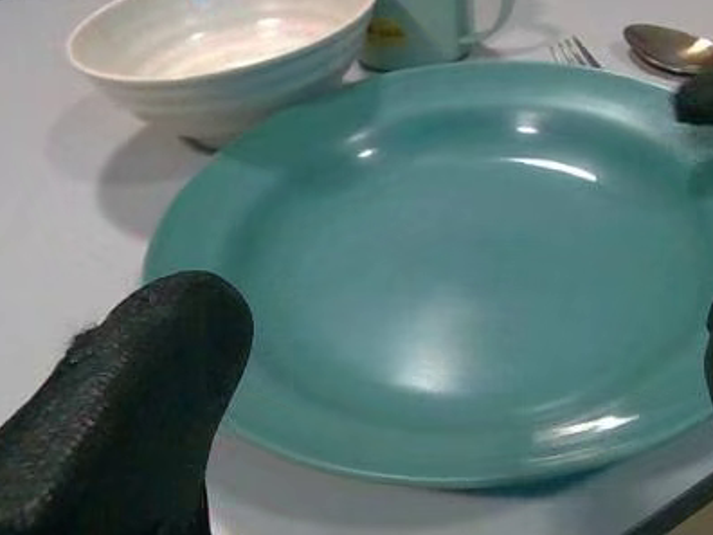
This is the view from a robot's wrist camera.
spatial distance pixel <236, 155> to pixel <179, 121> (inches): 1.7
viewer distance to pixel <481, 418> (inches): 8.5
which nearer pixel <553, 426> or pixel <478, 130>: pixel <553, 426>
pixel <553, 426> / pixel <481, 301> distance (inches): 2.3
